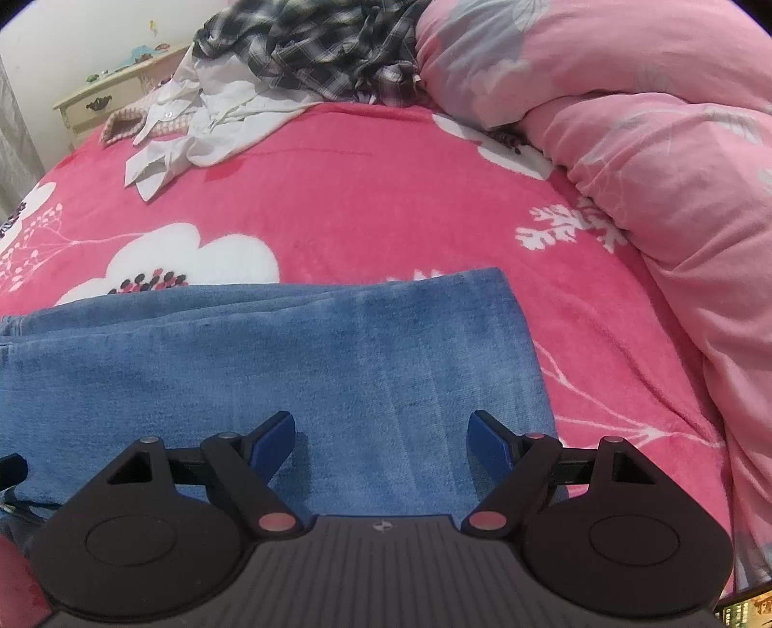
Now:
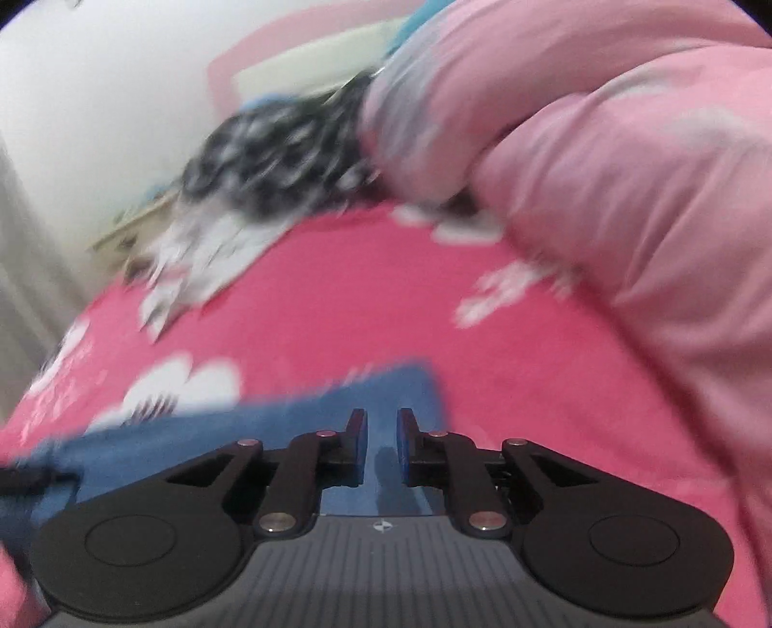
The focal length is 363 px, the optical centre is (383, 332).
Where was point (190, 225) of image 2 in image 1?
[194, 84]
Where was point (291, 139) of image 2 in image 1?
[337, 18]
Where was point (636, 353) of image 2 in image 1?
[665, 321]
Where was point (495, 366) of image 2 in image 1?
[560, 297]
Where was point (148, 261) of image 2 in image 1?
[136, 118]
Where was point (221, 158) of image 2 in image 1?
[252, 20]
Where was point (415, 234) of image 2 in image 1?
[463, 145]
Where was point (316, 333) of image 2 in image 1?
[366, 220]
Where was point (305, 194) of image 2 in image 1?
[336, 76]
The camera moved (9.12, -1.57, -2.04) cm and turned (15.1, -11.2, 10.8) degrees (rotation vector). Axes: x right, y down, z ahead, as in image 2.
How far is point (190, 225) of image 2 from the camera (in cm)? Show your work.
In image 1: (194, 84)
Lens distortion: too large to triangulate
Depth by eye ≈ 58.3 cm
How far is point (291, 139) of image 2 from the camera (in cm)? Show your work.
In image 1: (337, 18)
Lens distortion: too large to triangulate
Depth by eye ≈ 52.3 cm
